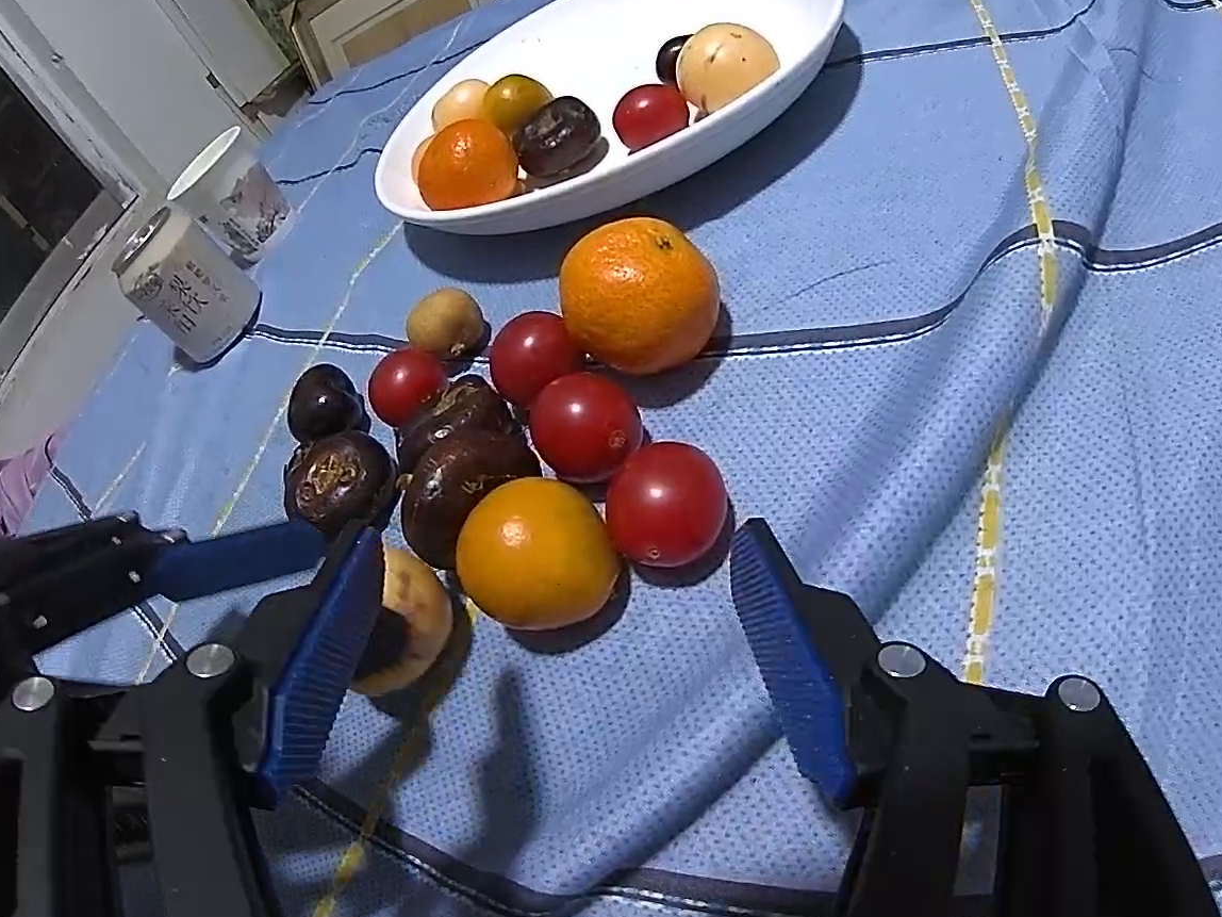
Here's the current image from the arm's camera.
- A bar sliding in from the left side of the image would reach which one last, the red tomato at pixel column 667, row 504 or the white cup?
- the red tomato
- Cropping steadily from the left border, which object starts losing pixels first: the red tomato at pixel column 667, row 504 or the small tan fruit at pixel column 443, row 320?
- the small tan fruit
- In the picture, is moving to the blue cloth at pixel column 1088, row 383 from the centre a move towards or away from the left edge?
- away from
